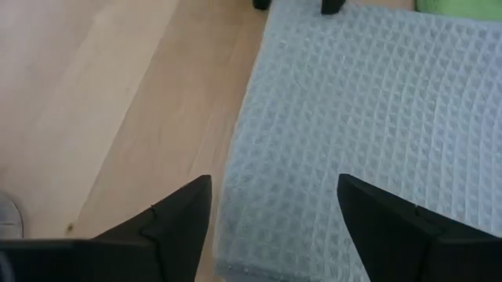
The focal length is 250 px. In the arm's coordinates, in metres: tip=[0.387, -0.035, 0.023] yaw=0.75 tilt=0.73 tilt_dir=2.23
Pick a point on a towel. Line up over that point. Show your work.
Towel: at (354, 102)
Spot straight below the gripper: (272, 193)
Error right in the picture ≈ 0.048 m
Error up in the picture ≈ 0.051 m
Picture right, in the arm's axes = (cos(yaw), sin(yaw)) = (cos(0.75), sin(0.75)) = (0.732, 0.682)
Picture up, in the arm's axes = (-sin(yaw), cos(yaw)) = (-0.682, 0.732)
Move = error right · picture right + error up · picture up = 0.048 · (0.732, 0.682) + 0.051 · (-0.682, 0.732) = (0.000, 0.070) m
Goal = tip + move = (0.387, -0.035) + (0.000, 0.070) = (0.387, 0.035) m
Length of the move = √(0.000² + 0.070²) = 0.070 m
Lined up to begin with (within 0.02 m)? 0.070 ≥ 0.02, so no
